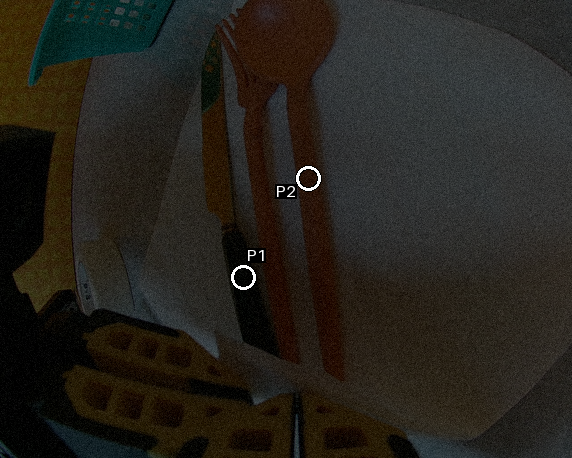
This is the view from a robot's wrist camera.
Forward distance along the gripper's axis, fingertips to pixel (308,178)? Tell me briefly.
Roughly 3.9 cm.
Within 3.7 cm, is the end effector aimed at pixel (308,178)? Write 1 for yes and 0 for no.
0
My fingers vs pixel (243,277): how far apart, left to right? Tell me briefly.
Around 2.1 cm left.
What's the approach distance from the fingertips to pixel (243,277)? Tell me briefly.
Something like 4.5 cm.
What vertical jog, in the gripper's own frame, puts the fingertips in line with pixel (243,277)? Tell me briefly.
A correction of 1.7 cm up.
